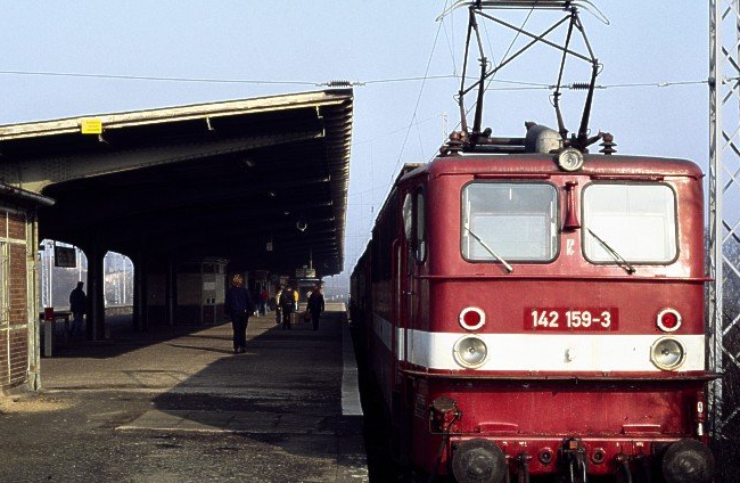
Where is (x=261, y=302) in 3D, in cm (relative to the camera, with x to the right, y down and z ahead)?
(-568, 318, 5638)

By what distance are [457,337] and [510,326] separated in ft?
1.30

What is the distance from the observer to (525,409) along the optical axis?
765 cm

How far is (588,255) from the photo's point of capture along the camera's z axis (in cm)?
789

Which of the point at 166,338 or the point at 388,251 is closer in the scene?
the point at 388,251

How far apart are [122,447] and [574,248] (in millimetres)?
5015

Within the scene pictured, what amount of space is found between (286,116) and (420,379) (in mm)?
12305

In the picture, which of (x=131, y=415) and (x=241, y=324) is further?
(x=241, y=324)

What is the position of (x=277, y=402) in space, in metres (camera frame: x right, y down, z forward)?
(-1.24, 2.15, 14.37)

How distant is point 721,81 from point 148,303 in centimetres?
2976

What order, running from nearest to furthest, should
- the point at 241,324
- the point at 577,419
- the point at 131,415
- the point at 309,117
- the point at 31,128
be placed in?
the point at 577,419, the point at 131,415, the point at 31,128, the point at 309,117, the point at 241,324

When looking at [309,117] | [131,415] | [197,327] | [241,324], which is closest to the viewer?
[131,415]

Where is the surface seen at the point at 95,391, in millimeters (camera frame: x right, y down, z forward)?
(-4017, 2187, 15674)

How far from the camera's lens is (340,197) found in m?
33.1

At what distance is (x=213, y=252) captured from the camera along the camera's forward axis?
138 ft

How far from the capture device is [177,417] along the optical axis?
41.6ft

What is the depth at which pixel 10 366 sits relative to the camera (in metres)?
14.9

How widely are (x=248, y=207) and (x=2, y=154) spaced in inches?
593

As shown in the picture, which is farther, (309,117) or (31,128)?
(309,117)

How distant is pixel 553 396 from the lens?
7.68 meters

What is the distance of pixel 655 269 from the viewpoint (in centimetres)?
790

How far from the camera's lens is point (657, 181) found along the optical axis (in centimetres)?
803

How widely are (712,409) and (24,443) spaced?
7.48 meters
